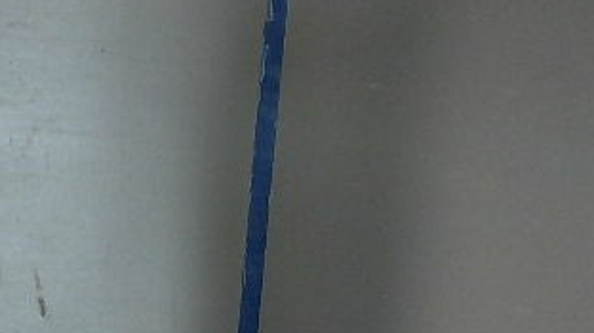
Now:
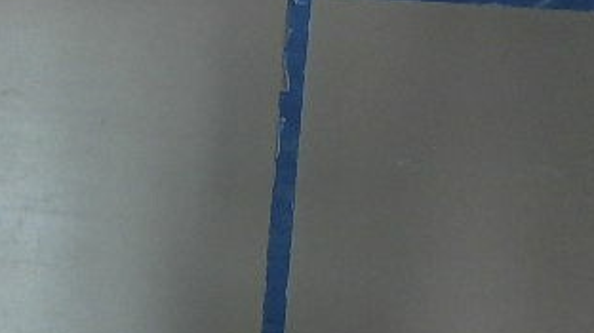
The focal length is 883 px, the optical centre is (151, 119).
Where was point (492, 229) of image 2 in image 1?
[455, 143]
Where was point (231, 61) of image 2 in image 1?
out of view
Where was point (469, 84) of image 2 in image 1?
[438, 13]
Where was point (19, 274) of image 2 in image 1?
[30, 187]
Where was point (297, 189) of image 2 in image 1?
[280, 109]
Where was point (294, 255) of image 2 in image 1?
[276, 168]
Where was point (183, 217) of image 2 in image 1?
[176, 136]
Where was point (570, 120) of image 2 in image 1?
[529, 45]
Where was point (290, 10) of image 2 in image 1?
out of view
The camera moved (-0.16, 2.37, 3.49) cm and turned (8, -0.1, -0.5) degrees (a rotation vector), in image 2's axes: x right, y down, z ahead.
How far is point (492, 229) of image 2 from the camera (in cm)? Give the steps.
Match in image 1: (455, 143)
Lens distortion: small
With the camera's turn undone = (455, 143) rotated by (-8, 0.1, 0.5) degrees = (460, 270)
Shift in y = 270 - 229 = 41 px
Pixels from centre = 270 - 119 = 151 px
Depth = (focal length * move down - pixels from centre * move ahead) / shift = (883 * 2.37 - 151 * 3.49) / 41 = (2092.71 - 526.99) / 41 = 1565.72 / 41 = 38.2 cm
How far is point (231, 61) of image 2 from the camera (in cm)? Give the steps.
Match in image 1: out of view, so can't triangulate
Depth by eye ≈ 37.2 cm
